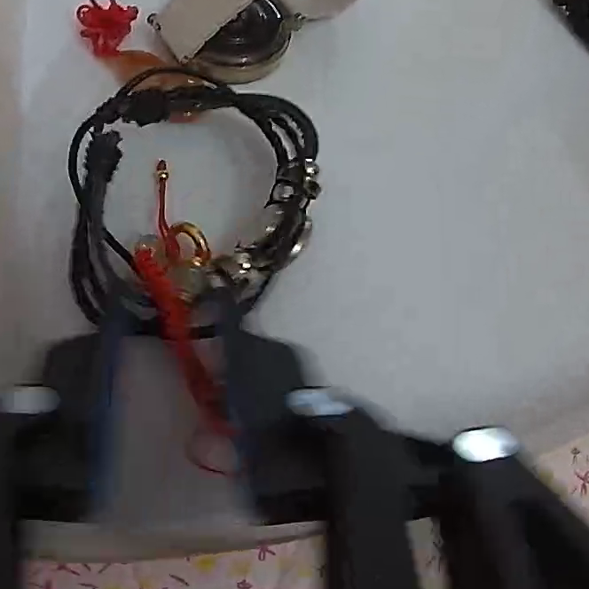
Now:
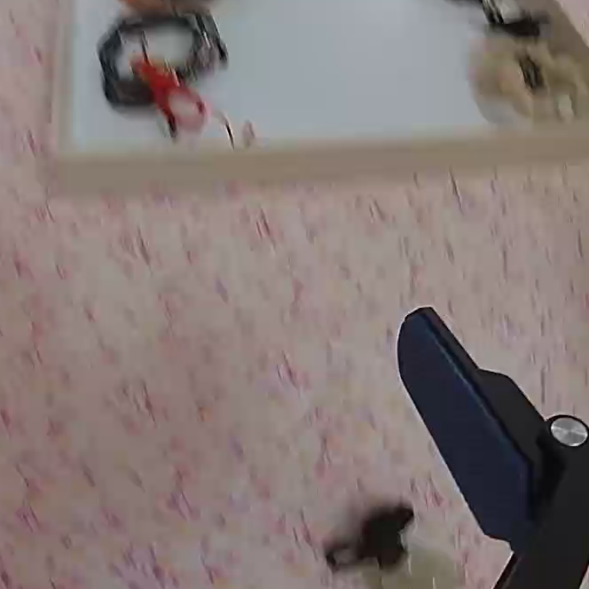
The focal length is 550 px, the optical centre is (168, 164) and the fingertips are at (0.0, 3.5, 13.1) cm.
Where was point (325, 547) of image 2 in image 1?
out of view
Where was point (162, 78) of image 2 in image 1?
[189, 318]
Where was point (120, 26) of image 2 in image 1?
[106, 114]
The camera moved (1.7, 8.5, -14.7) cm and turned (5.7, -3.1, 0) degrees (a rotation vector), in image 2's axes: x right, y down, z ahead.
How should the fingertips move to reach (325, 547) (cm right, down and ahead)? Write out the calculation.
Same point in image 1: out of view, so can't triangulate
Depth ≈ 16.0 cm
Right of the camera ≈ 5.7 cm
Down from the camera ≈ 14.1 cm
Offset = (right, down, depth) - fingertips = (5.7, 14.1, 16.0) - (0.0, 3.5, 13.1) = (5.7, 10.6, 2.9) cm
Would closing now pinch that exact spot? no
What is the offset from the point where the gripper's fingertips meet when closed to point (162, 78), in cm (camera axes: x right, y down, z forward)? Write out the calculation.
Same point in image 1: (189, 318)
Lens distortion: small
With the camera's turn undone = (189, 318) rotated by (-5.7, 3.1, 0) degrees = (220, 380)
Parallax in y = 380 - 78 = 302 px
Pixels from centre = 380 - 164 = 216 px
Depth = (focal length · move down - pixels from centre · move ahead) / parallax = (550 · 8.5 - 216 · (-14.7)) / 302 = (4675 - (-3175.2)) / 302 = 7850.2 / 302 = 26.0 cm
Right of the camera = (x - centre x) · depth / focal length = (162 - 168) · 26.0 / 550 = -0.3 cm
Down from the camera = (y - centre y) · depth / focal length = (78 - 164) · 26.0 / 550 = -4.1 cm
Offset = (right, down, depth) - fingertips = (-0.3, -4.1, 26.0) - (0.0, 3.5, 13.1) = (-0.3, -7.6, 12.9) cm
Would closing now pinch that exact spot? no
